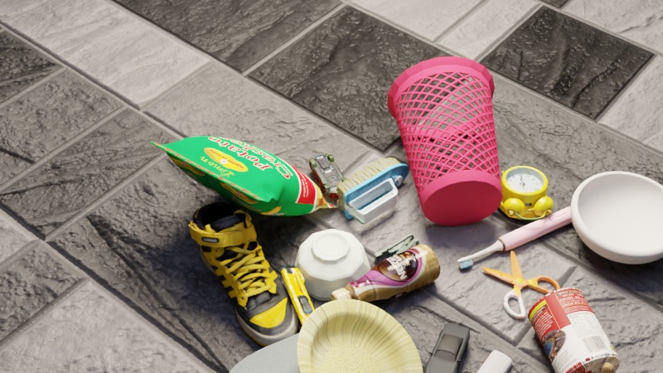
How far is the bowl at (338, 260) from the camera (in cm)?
114.6
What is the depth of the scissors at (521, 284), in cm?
115.8
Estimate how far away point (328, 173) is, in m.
1.249
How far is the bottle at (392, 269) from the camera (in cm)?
112.3
